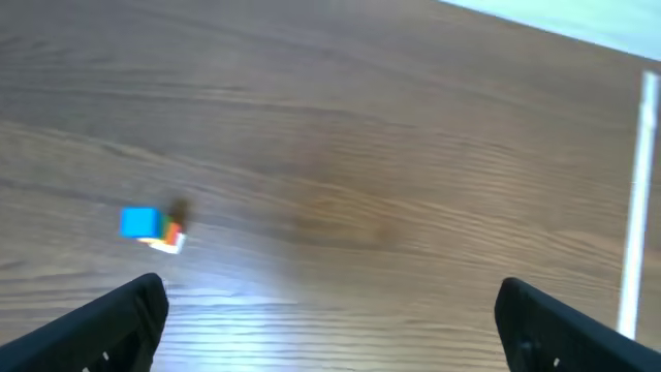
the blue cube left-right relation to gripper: left
